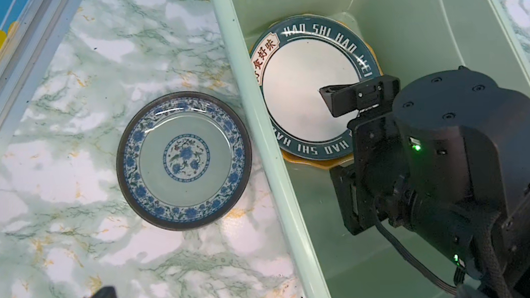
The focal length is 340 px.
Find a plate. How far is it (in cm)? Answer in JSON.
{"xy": [183, 148], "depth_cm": 41.4}
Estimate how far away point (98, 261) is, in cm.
36.9
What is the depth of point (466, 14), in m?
0.34
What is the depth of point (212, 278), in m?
0.39
